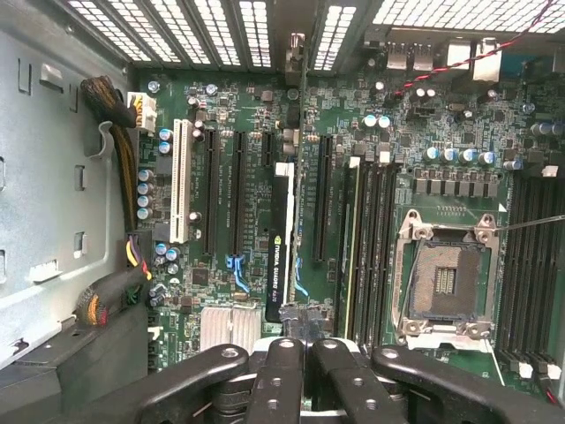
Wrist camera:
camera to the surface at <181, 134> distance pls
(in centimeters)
23.9cm
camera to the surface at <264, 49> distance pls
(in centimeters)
20.5cm
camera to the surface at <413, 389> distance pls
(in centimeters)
9.6cm
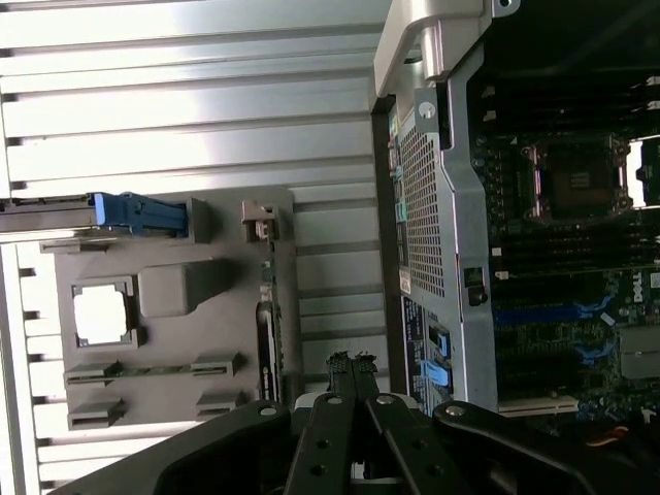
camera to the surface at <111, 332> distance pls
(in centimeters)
35.0cm
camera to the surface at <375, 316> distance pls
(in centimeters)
37.4cm
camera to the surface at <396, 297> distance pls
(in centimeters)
36.0cm
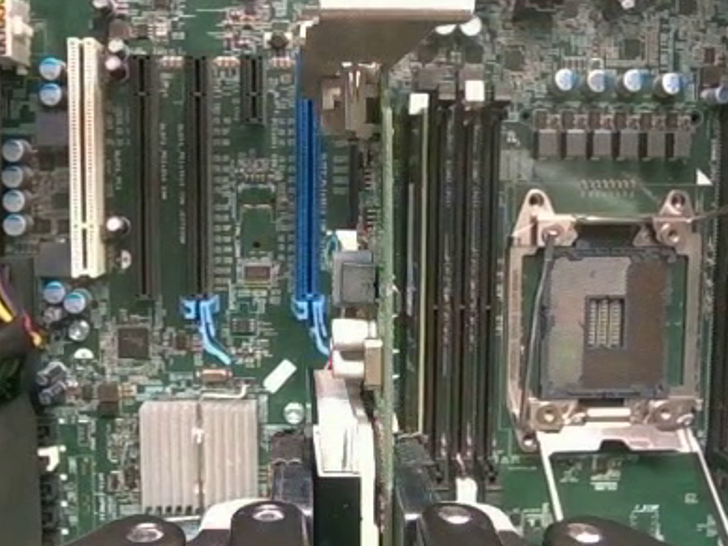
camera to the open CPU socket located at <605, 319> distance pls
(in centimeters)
29.5cm
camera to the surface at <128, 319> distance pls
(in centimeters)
27.7cm
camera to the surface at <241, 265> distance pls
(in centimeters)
27.9cm
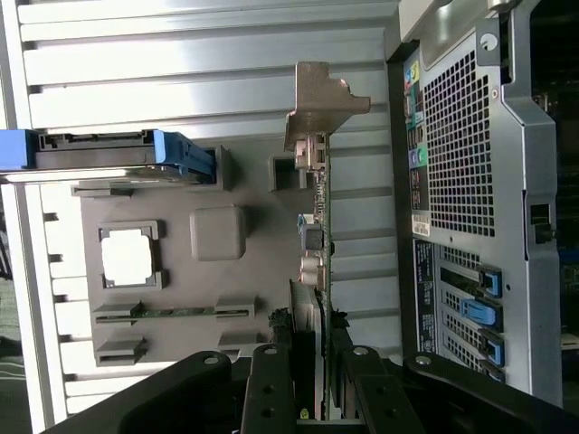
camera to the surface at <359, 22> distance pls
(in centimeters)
32.9cm
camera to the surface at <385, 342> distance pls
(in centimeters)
35.0cm
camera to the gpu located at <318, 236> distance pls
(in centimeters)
14.9cm
